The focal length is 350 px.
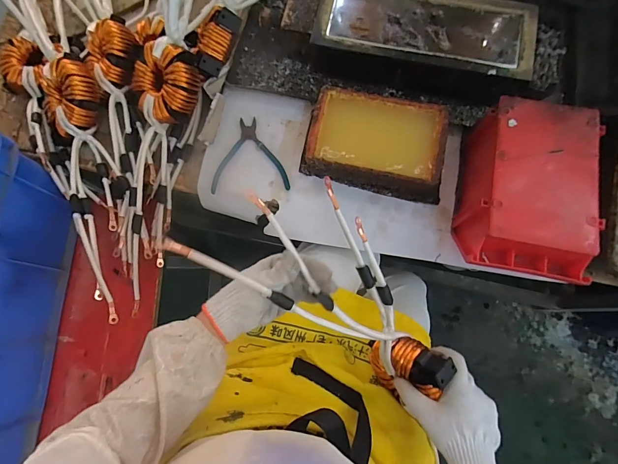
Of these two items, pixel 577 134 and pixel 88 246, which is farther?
pixel 88 246

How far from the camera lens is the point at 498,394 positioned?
1259mm

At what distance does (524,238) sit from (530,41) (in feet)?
1.085

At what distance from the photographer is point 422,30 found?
1.828ft

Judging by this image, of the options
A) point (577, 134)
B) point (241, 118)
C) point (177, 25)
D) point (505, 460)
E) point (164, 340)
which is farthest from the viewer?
point (505, 460)

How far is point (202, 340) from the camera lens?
15.70 inches

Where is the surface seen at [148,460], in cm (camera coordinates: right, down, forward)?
(-16.1, 22.9, 35.3)

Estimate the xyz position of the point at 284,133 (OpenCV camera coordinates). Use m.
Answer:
(-0.042, -0.170, 0.609)

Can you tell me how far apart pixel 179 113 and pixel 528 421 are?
145.0cm

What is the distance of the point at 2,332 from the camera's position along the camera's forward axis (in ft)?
1.685

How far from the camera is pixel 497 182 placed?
45.5cm

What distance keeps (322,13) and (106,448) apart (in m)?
0.633

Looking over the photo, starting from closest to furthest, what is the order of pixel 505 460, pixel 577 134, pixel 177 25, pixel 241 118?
pixel 577 134
pixel 177 25
pixel 241 118
pixel 505 460

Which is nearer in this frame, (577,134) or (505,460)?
(577,134)

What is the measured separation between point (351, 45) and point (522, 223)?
362mm

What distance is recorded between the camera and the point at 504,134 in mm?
477

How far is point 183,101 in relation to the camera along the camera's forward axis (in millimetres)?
555

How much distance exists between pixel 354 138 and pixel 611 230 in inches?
15.57

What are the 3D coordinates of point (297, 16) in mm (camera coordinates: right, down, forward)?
(-18, -357, 583)

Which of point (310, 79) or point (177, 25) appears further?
point (310, 79)

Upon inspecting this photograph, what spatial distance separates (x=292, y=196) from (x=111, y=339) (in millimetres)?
399

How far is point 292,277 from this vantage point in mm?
401

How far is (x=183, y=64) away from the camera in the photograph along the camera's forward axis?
0.533 metres
